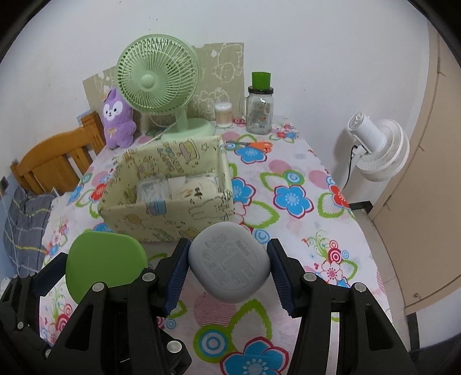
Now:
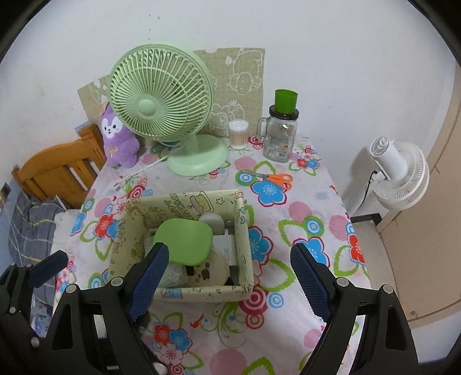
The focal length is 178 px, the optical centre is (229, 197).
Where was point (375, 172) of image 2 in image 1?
[355, 147]
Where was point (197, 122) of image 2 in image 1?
[187, 94]
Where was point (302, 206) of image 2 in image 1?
[281, 163]
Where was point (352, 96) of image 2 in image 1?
[325, 80]
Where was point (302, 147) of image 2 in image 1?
[282, 124]
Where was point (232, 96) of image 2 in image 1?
[217, 84]
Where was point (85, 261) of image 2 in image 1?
[78, 222]
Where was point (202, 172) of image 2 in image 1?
hidden
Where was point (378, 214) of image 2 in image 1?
[369, 202]
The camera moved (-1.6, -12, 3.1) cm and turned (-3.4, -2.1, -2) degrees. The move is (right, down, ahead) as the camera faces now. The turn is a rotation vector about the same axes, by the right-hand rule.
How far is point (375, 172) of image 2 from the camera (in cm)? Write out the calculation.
In image 1: (355, 147)
Lens distortion: too large to triangulate
Estimated depth ≈ 48.1 cm
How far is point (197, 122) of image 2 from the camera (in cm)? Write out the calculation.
In image 1: (187, 94)
Lens distortion: too large to triangulate
Estimated depth ≈ 31.3 cm
